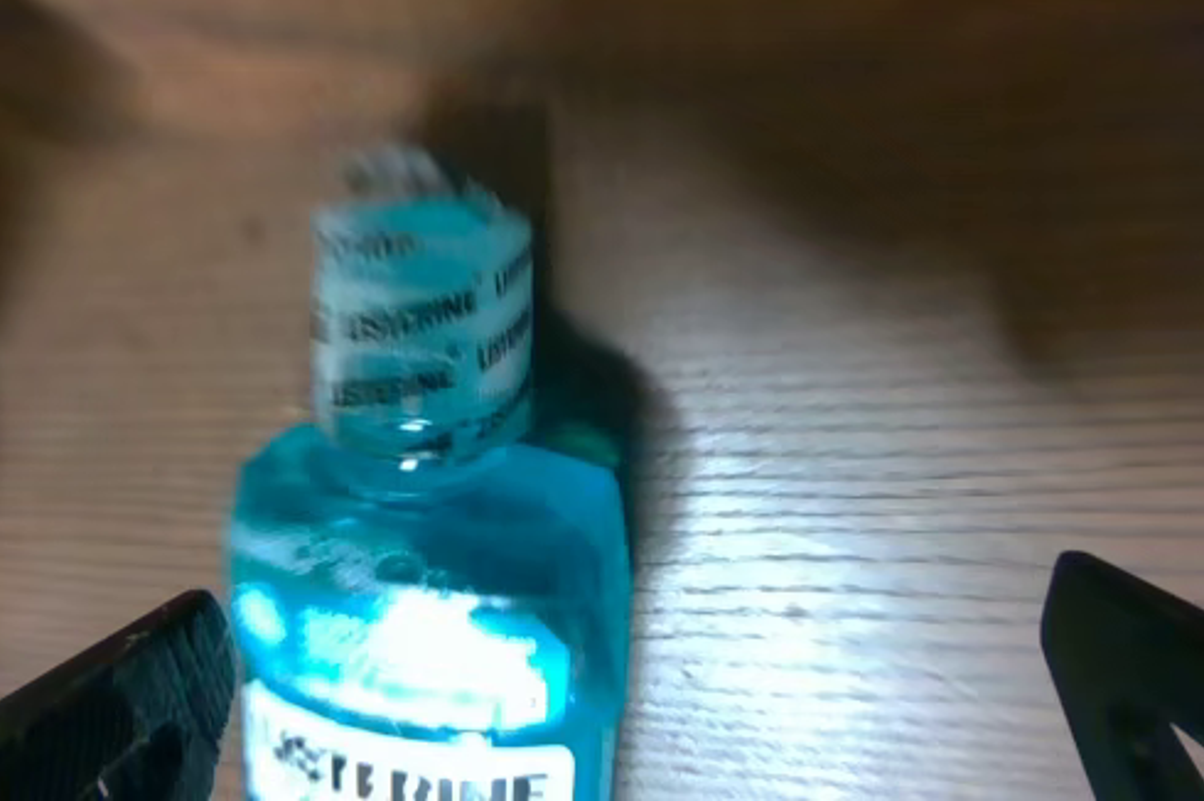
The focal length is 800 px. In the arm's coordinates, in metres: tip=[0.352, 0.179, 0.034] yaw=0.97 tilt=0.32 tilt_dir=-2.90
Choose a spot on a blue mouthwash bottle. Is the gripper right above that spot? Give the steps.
Blue mouthwash bottle: at (431, 551)
Spot straight below the gripper: (681, 499)
Gap right in the picture ≈ -0.028 m
Gap up in the picture ≈ 0.005 m (measured in the arm's xy plane; from this camera angle, the point appears below the landing spot)
Picture right, in the arm's axes = (cos(yaw), sin(yaw)) = (cos(0.97), sin(0.97)) = (0.565, 0.825)
Picture up, in the arm's axes = (-sin(yaw), cos(yaw)) = (-0.825, 0.565)
Move = gap right · picture right + gap up · picture up = -0.028 · (0.565, 0.825) + 0.005 · (-0.825, 0.565) = (-0.020, -0.020) m
Target = tip + move = (0.352, 0.179) + (-0.020, -0.020) = (0.332, 0.159) m
Distance to move = √((-0.020)² + (-0.020)²) = 0.028 m
Lined up (within 0.02 m)? 0.028 ≥ 0.02, so no
